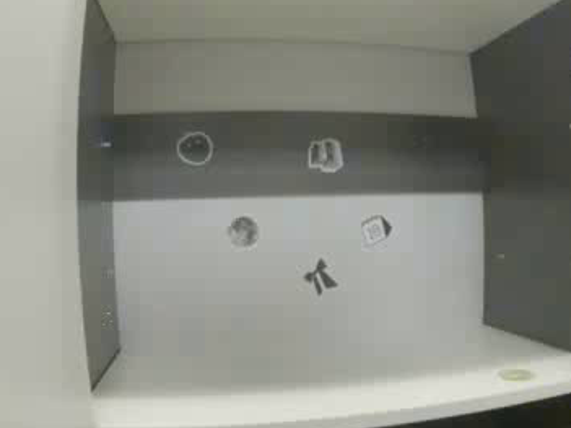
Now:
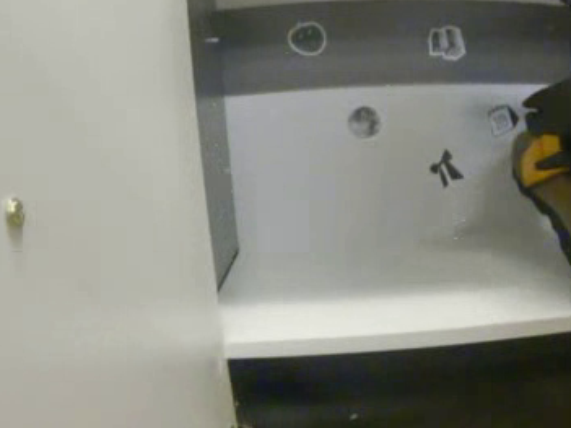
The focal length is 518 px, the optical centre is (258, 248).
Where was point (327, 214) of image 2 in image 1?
[204, 315]
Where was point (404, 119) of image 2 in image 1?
[281, 229]
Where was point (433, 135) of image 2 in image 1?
[308, 245]
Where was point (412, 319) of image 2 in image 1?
[273, 411]
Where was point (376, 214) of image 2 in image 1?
[251, 315]
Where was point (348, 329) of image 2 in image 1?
[212, 420]
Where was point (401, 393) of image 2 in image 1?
out of view
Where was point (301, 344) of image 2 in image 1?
out of view
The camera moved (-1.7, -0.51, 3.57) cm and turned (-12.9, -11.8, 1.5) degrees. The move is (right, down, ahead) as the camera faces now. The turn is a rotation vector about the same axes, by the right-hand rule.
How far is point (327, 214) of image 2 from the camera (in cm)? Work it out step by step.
Same point in image 1: (204, 315)
Lens distortion: too large to triangulate
Depth: about 65.1 cm
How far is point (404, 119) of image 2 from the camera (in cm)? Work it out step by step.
Same point in image 1: (281, 229)
Lens distortion: too large to triangulate
Depth: about 60.9 cm
